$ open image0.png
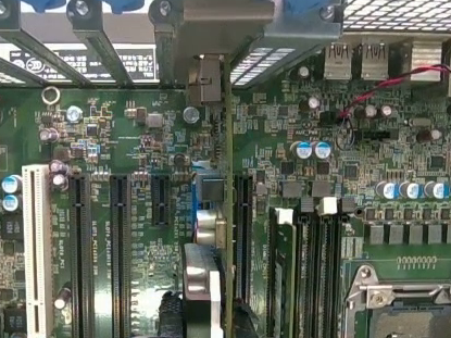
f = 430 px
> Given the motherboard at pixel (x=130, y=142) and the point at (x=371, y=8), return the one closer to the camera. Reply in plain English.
Comparing the motherboard at pixel (x=130, y=142) and the point at (x=371, y=8), the smaller distance from the camera belongs to the point at (x=371, y=8).
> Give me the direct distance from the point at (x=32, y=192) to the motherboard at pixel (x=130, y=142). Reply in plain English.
From the point at (x=32, y=192) to the motherboard at pixel (x=130, y=142) it is 53 millimetres.
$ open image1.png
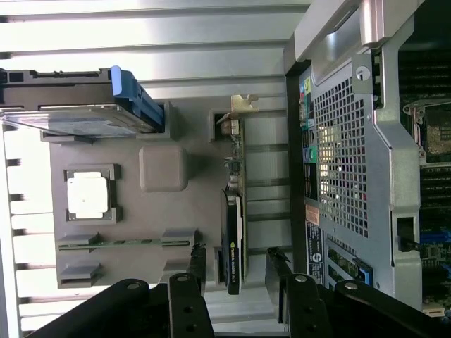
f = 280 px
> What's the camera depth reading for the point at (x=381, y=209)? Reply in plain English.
Relative to the camera, the point at (x=381, y=209) sits at a depth of 164 millimetres.
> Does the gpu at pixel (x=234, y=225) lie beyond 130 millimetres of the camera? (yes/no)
Yes
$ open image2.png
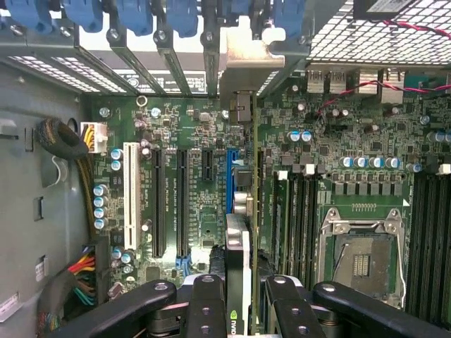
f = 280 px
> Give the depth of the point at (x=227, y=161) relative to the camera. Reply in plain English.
The z-distance from the camera to the point at (x=227, y=161) is 231 millimetres.
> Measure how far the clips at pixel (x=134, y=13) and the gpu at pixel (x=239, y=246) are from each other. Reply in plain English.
From the clips at pixel (x=134, y=13) to the gpu at pixel (x=239, y=246) it is 107 millimetres.
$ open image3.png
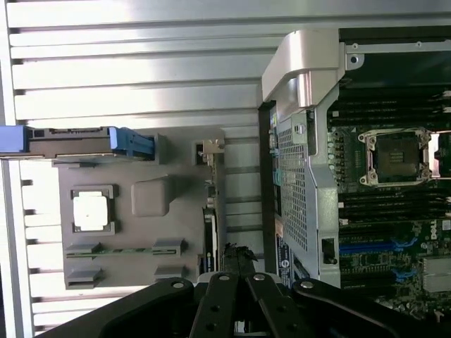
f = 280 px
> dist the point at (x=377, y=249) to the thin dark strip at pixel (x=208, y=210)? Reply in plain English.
A string stretched from the point at (x=377, y=249) to the thin dark strip at pixel (x=208, y=210) would measure 234 millimetres.
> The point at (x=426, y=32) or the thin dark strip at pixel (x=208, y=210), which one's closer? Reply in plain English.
Between the thin dark strip at pixel (x=208, y=210) and the point at (x=426, y=32), the one more in the foreground is the point at (x=426, y=32).
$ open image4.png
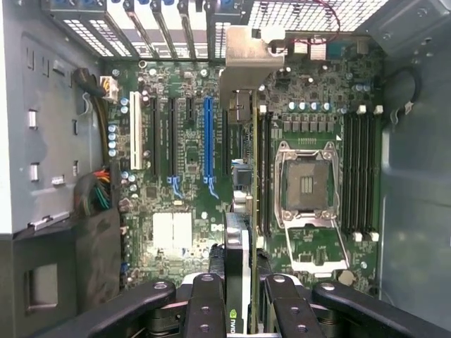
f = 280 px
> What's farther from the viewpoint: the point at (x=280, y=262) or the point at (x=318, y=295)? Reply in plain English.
Of the point at (x=280, y=262) and the point at (x=318, y=295), the camera is farther from the point at (x=280, y=262).
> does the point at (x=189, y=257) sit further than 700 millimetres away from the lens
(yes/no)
No
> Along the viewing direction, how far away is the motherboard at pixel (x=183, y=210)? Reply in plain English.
Measured from the camera, the motherboard at pixel (x=183, y=210) is 325 millimetres away.
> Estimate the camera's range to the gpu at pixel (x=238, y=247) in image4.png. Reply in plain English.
The range from the camera to the gpu at pixel (x=238, y=247) in image4.png is 128 millimetres.
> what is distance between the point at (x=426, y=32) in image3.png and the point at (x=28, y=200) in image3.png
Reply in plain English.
A straight line from the point at (x=426, y=32) in image3.png to the point at (x=28, y=200) in image3.png would be 470 millimetres long.
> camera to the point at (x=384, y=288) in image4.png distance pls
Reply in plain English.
The point at (x=384, y=288) in image4.png lies at roughly 327 millimetres from the camera.
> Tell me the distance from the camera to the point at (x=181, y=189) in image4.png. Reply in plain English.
Relative to the camera, the point at (x=181, y=189) in image4.png sits at a depth of 324 millimetres.
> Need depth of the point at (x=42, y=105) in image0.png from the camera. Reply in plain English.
The picture puts the point at (x=42, y=105) in image0.png at a depth of 205 millimetres.
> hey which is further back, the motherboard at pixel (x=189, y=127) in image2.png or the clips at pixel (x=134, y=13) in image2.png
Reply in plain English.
As for the motherboard at pixel (x=189, y=127) in image2.png and the clips at pixel (x=134, y=13) in image2.png, the farther away is the motherboard.
